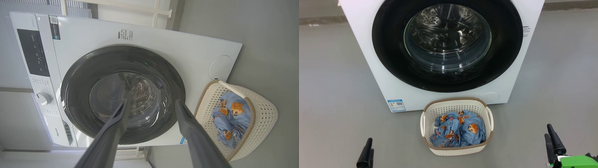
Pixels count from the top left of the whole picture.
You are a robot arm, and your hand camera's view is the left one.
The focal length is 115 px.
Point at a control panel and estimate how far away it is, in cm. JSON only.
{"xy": [33, 54], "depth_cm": 38.7}
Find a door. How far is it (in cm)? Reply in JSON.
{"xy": [77, 81], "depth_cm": 37.8}
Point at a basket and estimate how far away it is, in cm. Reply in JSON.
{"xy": [264, 112], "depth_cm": 31.3}
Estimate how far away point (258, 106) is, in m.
0.31
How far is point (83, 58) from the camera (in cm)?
35.4
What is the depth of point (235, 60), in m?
0.48
